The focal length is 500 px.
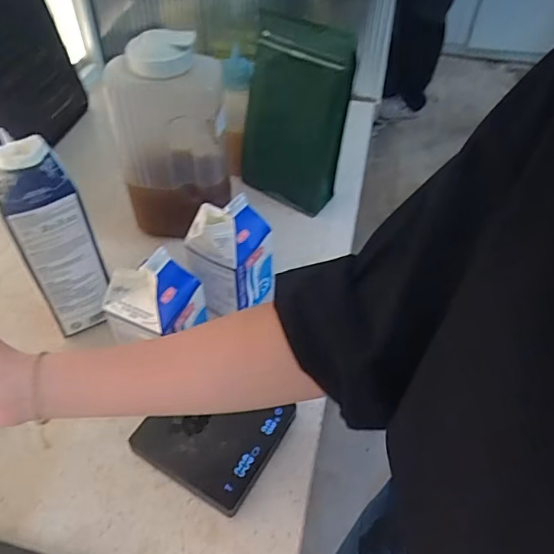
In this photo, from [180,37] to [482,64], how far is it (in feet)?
6.904

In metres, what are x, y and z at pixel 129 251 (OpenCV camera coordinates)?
(-0.201, -0.035, 0.680)

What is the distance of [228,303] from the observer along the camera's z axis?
0.572 meters

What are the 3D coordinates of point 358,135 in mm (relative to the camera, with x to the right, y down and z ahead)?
(149, -258, 918)

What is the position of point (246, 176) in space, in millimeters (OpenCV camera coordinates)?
(-43, -144, 717)

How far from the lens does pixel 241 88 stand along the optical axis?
65.4 centimetres

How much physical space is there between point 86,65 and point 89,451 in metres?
0.675

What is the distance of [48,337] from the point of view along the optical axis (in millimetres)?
576

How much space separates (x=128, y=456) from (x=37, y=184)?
267 millimetres

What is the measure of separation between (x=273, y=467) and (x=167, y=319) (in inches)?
6.87

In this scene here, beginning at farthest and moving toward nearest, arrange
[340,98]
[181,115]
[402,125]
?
[402,125]
[340,98]
[181,115]

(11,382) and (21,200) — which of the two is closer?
(11,382)

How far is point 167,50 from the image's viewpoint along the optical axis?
0.497m

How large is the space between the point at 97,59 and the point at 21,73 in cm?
19.3

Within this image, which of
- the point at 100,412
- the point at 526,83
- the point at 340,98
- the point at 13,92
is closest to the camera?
the point at 526,83

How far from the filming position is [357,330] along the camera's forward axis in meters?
0.318

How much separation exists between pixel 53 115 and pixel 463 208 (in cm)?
74.6

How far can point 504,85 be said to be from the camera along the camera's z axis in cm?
231.3

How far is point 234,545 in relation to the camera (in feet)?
1.447

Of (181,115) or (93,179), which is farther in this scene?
(93,179)

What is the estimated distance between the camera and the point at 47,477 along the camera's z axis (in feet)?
1.547

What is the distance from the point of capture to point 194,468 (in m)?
0.478

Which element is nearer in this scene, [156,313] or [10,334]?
[156,313]
